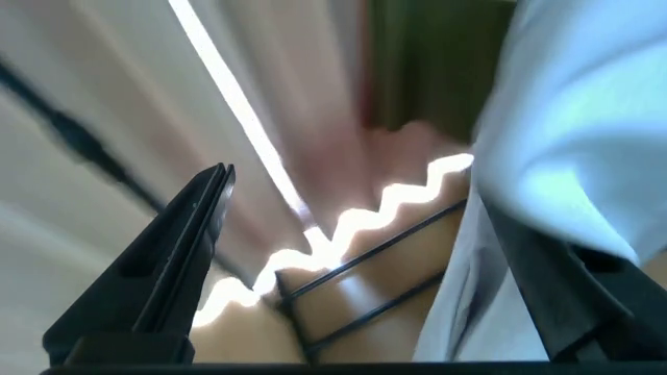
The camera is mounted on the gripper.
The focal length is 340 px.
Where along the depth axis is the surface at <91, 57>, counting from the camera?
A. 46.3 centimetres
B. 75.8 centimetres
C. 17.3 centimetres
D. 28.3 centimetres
A.
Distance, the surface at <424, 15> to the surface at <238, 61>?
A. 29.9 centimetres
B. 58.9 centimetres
A.
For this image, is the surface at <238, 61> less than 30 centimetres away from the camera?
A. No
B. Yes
A.
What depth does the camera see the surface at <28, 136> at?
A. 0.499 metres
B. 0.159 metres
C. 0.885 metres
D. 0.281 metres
A.
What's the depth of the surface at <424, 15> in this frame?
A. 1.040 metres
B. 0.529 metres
B.
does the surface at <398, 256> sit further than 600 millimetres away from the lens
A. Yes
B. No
A.
